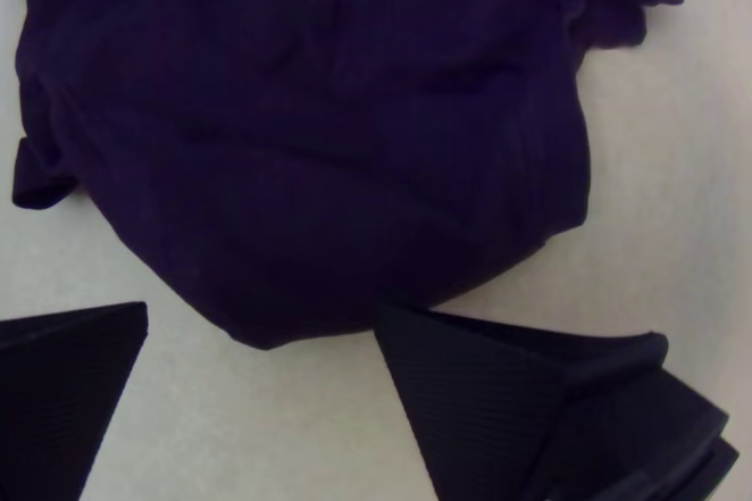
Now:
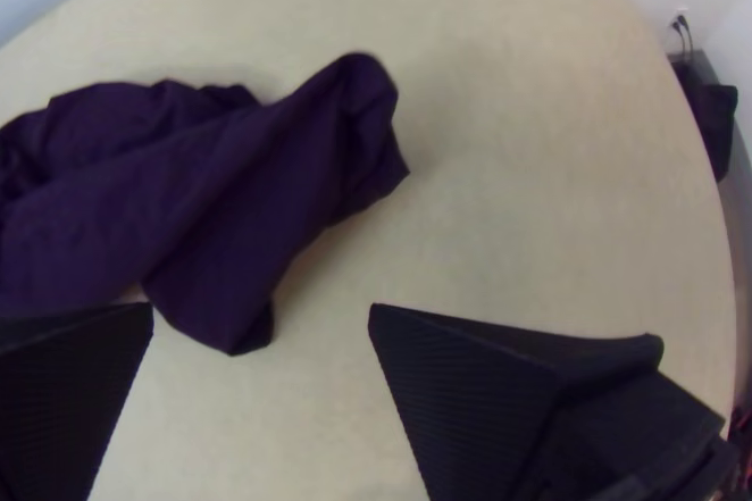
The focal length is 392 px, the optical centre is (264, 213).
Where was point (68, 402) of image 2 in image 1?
on the gripper
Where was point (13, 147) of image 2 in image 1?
out of view
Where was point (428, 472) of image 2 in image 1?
on the gripper
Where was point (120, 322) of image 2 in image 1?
on the gripper
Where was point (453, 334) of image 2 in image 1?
on the gripper
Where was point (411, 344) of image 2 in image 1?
on the gripper
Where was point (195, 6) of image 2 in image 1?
out of view
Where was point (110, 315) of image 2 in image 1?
on the gripper
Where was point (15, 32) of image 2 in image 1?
out of view
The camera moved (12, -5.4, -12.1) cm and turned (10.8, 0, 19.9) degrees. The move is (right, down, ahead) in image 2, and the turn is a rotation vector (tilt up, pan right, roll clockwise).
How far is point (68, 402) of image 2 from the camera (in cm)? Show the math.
In image 1: it moves with the camera, so can't triangulate
Depth ≈ 6.5 cm
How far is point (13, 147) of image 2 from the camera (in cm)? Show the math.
In image 1: out of view, so can't triangulate
Depth ≈ 27.8 cm
